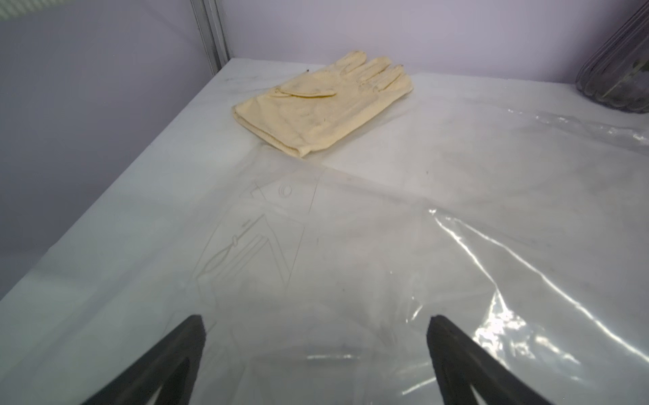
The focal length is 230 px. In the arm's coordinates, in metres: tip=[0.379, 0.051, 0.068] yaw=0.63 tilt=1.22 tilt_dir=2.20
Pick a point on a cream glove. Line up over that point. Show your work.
Cream glove: pixel (312, 110)
Where the gripper would land: (322, 353)
Error right in the picture ≈ -0.010 m
Error up in the picture ≈ 0.239 m
Picture right, in the arm's axes = (cos(yaw), sin(yaw)) = (cos(0.63), sin(0.63)) = (0.808, 0.589)
Picture up, in the arm's axes = (-sin(yaw), cos(yaw)) = (-0.589, 0.808)
Move = error right × picture right + error up × picture up = -0.010 × (0.808, 0.589) + 0.239 × (-0.589, 0.808) = (-0.149, 0.187) m
New position = tip + move = (0.379, 0.051) + (-0.149, 0.187) = (0.230, 0.238) m
Length of the move = √((-0.149)² + 0.187²) = 0.239 m
Lined up before the move (within 0.02 m)? 0.239 ≥ 0.02, so no
